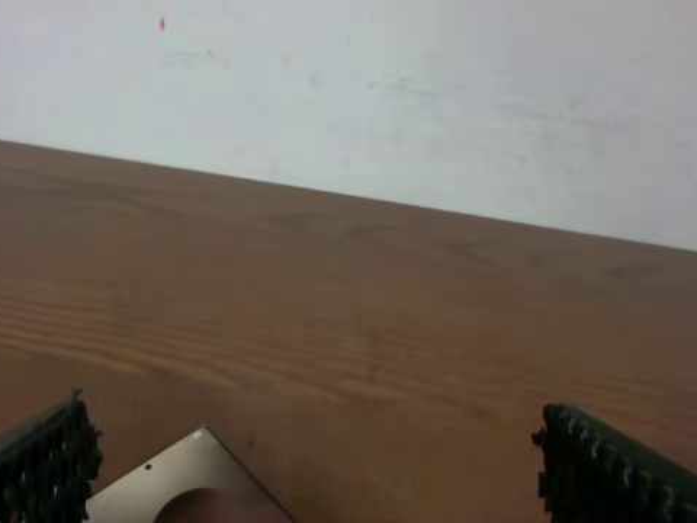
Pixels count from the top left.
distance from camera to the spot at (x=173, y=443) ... 26.7 cm.
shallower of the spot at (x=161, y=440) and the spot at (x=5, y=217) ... The spot at (x=161, y=440).
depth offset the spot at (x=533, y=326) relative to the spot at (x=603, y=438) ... 36.2 cm.
